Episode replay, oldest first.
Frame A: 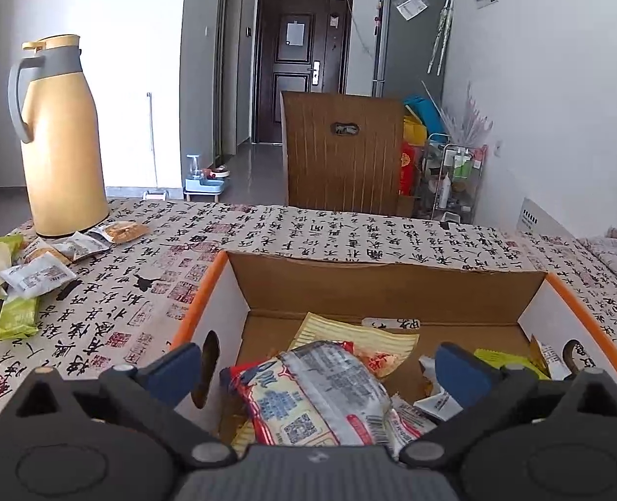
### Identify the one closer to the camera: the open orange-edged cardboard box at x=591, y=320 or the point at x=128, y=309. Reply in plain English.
The nearer one is the open orange-edged cardboard box at x=591, y=320.

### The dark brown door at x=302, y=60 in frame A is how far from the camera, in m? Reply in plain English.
I'd say 4.17 meters.

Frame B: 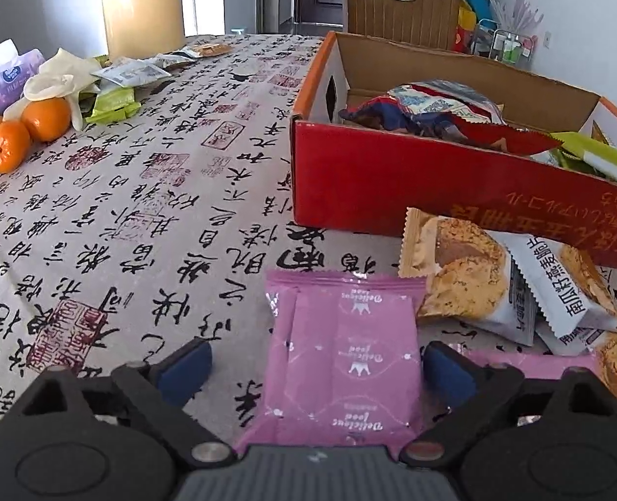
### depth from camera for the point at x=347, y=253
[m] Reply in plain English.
I'd estimate 0.21 meters.

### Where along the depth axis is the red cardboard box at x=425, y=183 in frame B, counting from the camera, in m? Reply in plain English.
0.18 meters or so.

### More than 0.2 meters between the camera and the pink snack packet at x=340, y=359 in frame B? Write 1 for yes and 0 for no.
0

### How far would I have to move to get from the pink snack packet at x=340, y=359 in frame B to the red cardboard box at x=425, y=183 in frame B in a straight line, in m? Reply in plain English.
Best guess: 0.10 meters.

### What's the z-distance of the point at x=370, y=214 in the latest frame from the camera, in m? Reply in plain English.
0.20 meters.

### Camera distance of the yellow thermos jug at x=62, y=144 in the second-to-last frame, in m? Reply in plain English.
0.43 meters from the camera.

